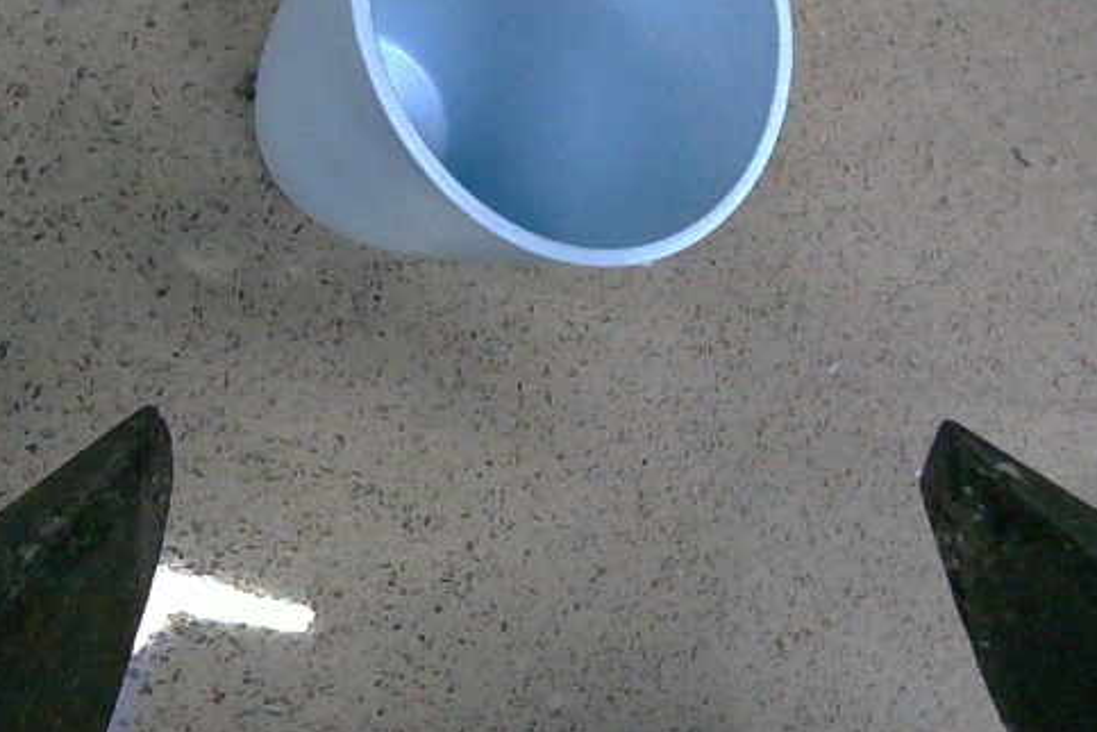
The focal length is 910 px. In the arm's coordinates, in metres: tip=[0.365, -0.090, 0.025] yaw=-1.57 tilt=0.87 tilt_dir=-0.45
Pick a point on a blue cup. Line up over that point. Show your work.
Blue cup: pixel (580, 19)
Where the gripper would land: (248, 468)
Gap right in the image ≈ 0.045 m
Gap up in the image ≈ 0.093 m
Image right, in the arm's axes = (cos(yaw), sin(yaw)) = (cos(-1.57), sin(-1.57)) = (0.001, -1.000)
Image up, in the arm's axes = (-sin(yaw), cos(yaw)) = (1.000, 0.001)
Move = gap right × image right + gap up × image up = 0.045 × (0.001, -1.000) + 0.093 × (1.000, 0.001) = (0.093, -0.045) m
Goal = tip + move = (0.365, -0.090) + (0.093, -0.045) = (0.458, -0.135) m
Length of the move = √(0.093² + (-0.045)²) = 0.103 m
Lined up before moving (within 0.02 m)? 0.103 ≥ 0.02, so no
